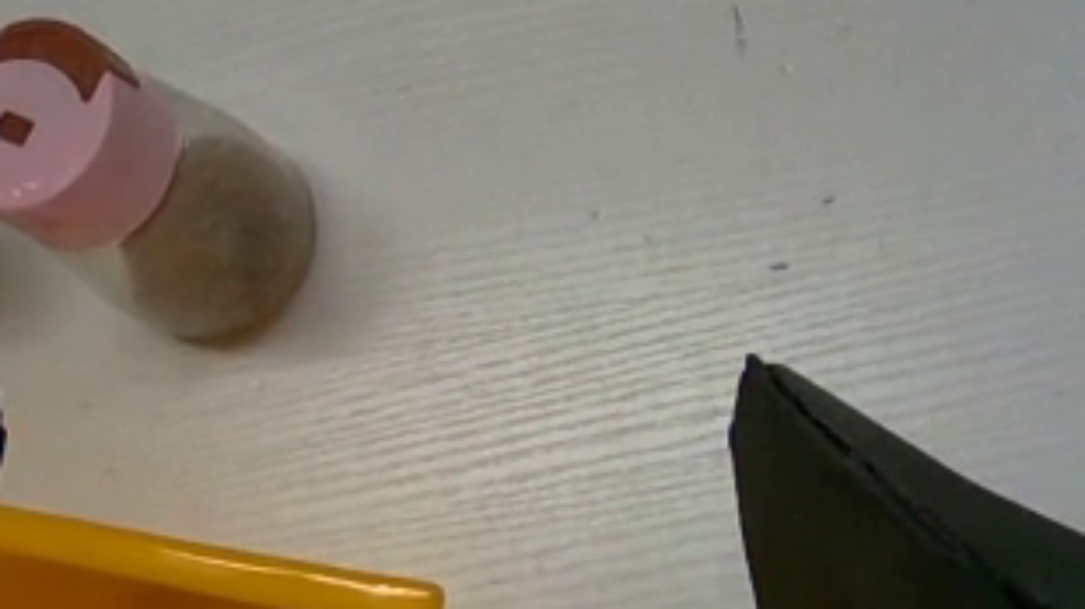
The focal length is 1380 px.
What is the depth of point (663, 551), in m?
0.35
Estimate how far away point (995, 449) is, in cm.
33.3
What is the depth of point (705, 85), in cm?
37.9
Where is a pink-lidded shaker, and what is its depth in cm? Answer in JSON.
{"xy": [176, 211], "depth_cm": 33.6}
